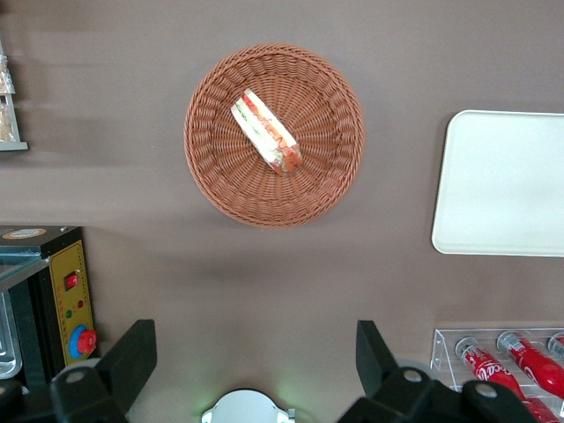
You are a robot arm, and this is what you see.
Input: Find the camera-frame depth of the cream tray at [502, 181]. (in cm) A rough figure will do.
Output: About 63cm from the camera.
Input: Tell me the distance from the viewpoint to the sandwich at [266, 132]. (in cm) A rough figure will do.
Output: I'd estimate 51cm.
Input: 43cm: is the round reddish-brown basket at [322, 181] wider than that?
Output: no
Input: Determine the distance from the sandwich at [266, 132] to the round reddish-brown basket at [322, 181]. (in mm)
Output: 148mm
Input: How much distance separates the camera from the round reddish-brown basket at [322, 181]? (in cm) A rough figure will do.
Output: Close to 60cm.
